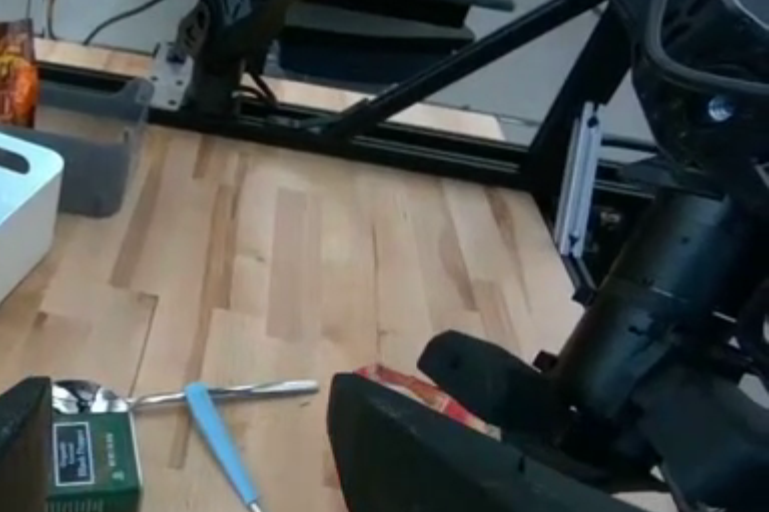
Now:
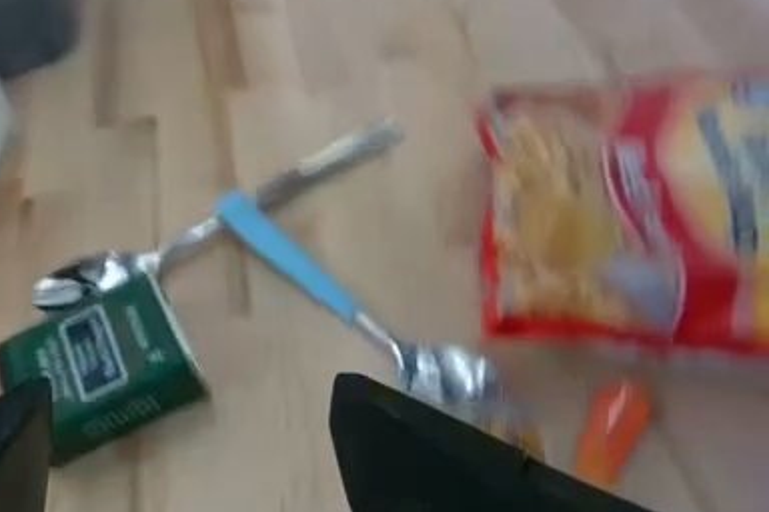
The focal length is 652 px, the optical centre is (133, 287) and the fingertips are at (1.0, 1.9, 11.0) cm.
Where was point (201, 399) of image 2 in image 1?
out of view
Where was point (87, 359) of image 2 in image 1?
[67, 455]
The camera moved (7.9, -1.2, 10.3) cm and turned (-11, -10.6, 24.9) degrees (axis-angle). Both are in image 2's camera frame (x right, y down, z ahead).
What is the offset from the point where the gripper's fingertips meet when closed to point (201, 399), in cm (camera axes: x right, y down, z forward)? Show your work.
Match in image 1: out of view, so can't triangulate
Depth by eye ≈ 27.9 cm
Right of the camera = (x - centre x) · depth / focal length = (201 - 133) · 27.9 / 652 = 2.9 cm
Down from the camera = (y - centre y) · depth / focal length = (399 - 287) · 27.9 / 652 = 4.8 cm
Offset = (right, down, depth) - fingertips = (2.9, 4.8, 27.9) - (1.0, 1.9, 11.0) = (1.9, 2.9, 16.9) cm
Would the fingertips close on that exact spot? no
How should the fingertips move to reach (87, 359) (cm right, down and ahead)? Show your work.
Match in image 1: (67, 455)
Lens distortion: small
With the camera's turn undone = (67, 455) rotated by (11, 10.6, -24.9) degrees = (233, 317)
Shift in x = 233 - 87 = 146 px
Pixels from centre = 233 - 133 = 100 px
Depth = (focal length · move right - pixels from centre · move ahead) / shift = (652 · 7.9 - 100 · 10.3) / 146 = (5150.8 - 1030) / 146 = 4120.8 / 146 = 28.2 cm
Right of the camera = (x - centre x) · depth / focal length = (87 - 133) · 28.2 / 652 = -2.0 cm
Down from the camera = (y - centre y) · depth / focal length = (359 - 287) · 28.2 / 652 = 3.1 cm
Offset = (right, down, depth) - fingertips = (-2.0, 3.1, 28.2) - (1.0, 1.9, 11.0) = (-3.0, 1.2, 17.2) cm
Would the fingertips close on that exact spot? no
